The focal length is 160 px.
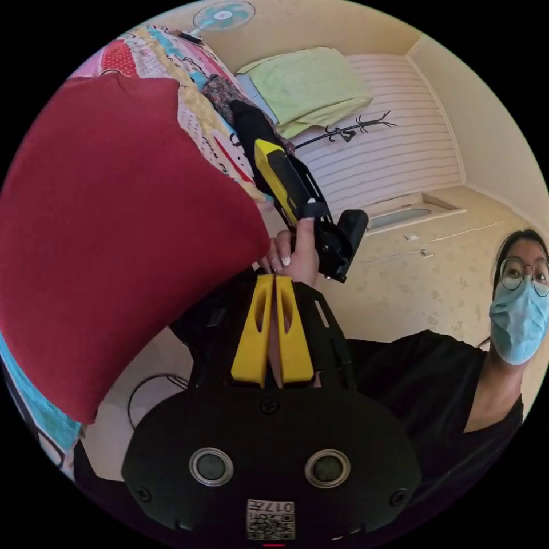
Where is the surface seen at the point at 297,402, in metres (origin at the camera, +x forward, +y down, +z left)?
(0.047, 0.043, -0.007)

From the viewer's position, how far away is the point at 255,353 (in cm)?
7.0

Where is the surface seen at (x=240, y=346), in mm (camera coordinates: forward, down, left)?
(72, 31, 17)

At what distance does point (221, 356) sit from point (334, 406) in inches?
2.06

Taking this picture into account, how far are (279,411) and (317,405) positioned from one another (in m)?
0.013

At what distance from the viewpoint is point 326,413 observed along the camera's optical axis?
4.3 centimetres

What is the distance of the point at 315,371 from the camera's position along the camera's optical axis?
0.064 metres

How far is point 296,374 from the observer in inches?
2.46

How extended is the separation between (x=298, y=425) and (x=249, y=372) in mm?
31

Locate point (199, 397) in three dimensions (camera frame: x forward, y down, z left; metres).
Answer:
(0.046, 0.043, 0.028)

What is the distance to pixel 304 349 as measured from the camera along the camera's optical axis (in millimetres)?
72

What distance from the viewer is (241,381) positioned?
0.060 meters

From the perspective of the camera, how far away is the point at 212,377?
0.059 m

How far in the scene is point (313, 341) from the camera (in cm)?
7.6

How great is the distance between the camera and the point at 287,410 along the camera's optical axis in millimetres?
44
